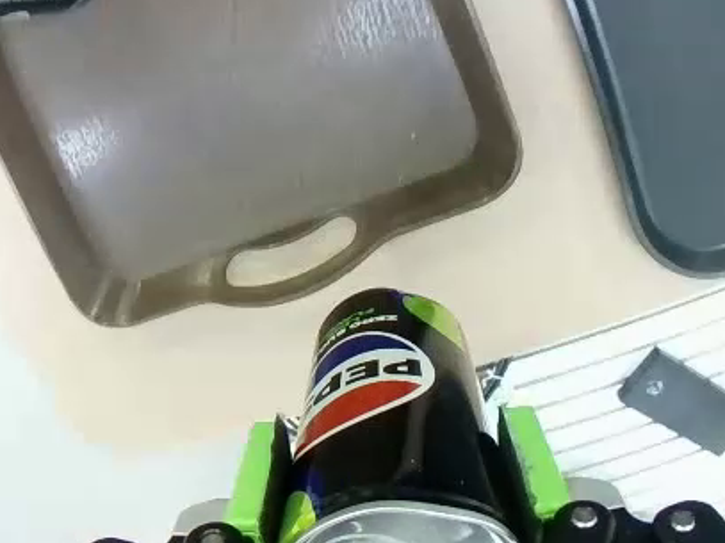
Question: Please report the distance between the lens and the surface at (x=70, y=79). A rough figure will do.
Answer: Approximately 347 millimeters.

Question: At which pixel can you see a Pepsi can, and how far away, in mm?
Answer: (x=394, y=431), 145 millimeters

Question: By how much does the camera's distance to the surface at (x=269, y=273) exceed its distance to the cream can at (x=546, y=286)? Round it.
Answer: I don't see the cream can anywhere in the frame.

